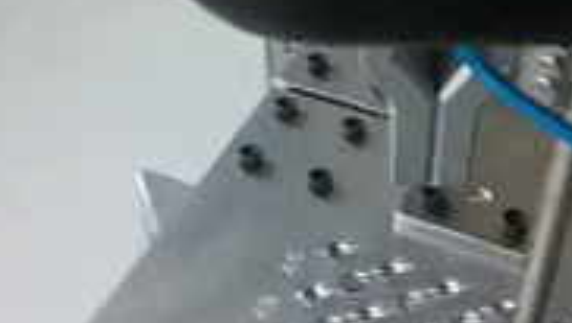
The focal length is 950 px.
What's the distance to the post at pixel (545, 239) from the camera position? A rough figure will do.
265 mm
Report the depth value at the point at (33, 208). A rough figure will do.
1317 mm
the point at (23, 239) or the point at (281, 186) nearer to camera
the point at (281, 186)
